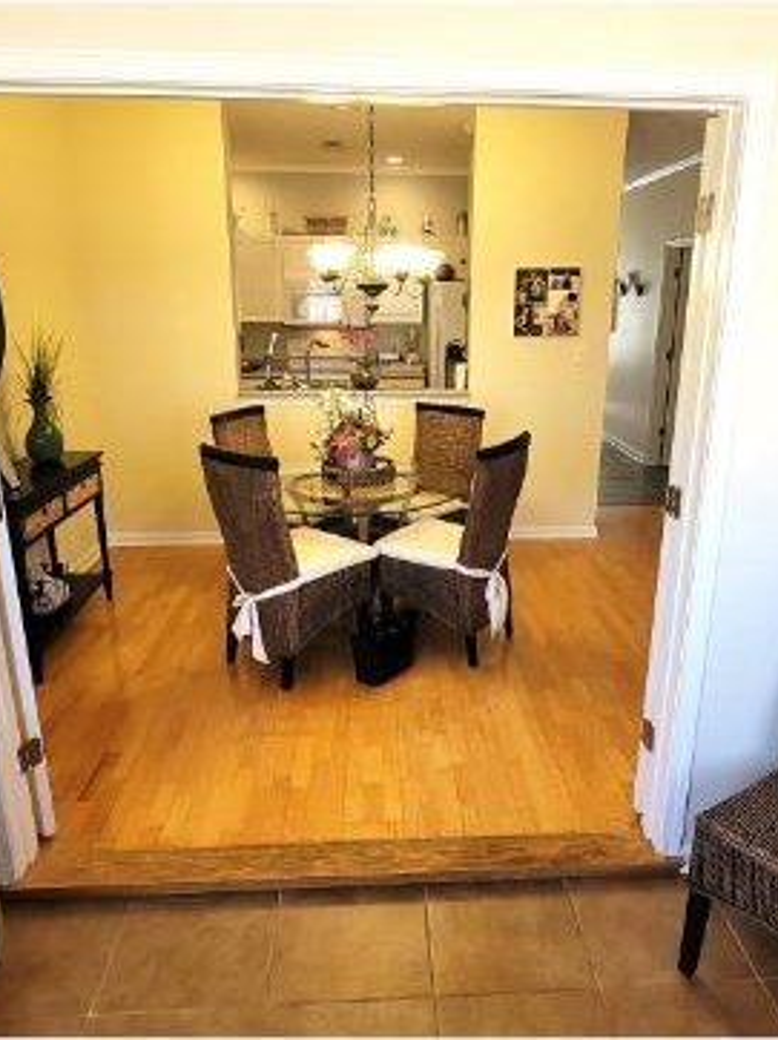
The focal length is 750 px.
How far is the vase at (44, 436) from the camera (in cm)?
343.4
